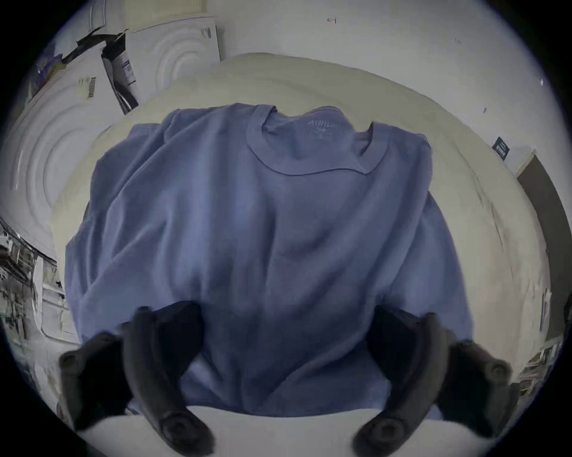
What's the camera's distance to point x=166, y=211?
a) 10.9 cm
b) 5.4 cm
a
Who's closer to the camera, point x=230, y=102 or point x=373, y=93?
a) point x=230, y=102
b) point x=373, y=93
a
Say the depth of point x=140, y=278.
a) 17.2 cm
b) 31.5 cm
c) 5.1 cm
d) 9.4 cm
d
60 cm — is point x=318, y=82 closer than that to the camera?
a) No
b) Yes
b
